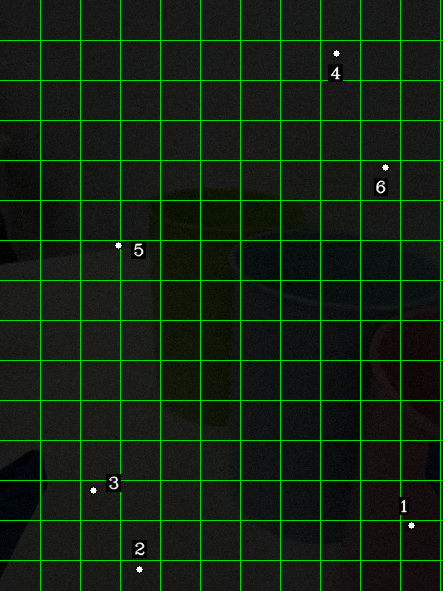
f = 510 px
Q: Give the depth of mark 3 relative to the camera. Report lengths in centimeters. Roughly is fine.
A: 46 centimetres.
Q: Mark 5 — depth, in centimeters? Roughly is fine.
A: 124 centimetres.
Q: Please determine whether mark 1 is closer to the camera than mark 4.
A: Yes.
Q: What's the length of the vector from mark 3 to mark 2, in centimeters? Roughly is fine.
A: 10 centimetres.
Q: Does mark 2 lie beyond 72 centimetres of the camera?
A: No.
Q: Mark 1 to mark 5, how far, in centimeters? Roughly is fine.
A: 108 centimetres.
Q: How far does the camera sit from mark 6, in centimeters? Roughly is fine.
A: 46 centimetres.
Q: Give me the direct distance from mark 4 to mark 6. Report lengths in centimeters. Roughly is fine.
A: 13 centimetres.
